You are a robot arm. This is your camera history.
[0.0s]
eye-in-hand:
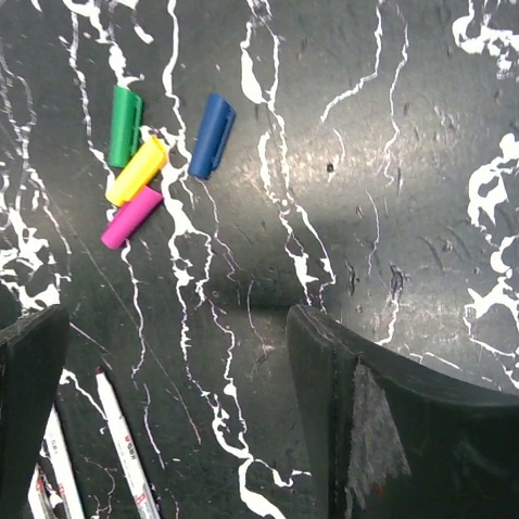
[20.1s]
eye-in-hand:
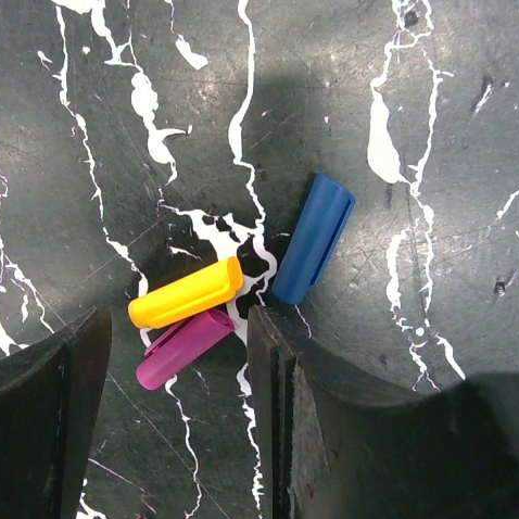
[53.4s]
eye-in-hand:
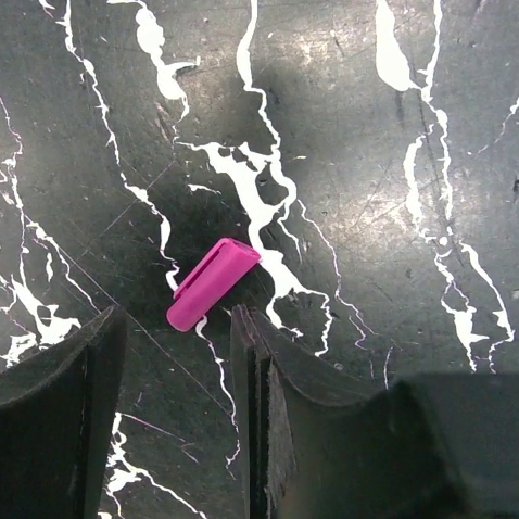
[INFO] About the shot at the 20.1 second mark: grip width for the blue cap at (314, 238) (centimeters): 1.4
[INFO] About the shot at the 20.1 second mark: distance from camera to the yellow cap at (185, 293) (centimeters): 14.3
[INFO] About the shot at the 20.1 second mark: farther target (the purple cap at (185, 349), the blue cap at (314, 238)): purple cap
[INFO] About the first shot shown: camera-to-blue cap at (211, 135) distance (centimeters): 21.6
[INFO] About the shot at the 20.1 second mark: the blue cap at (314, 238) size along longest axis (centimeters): 4.1
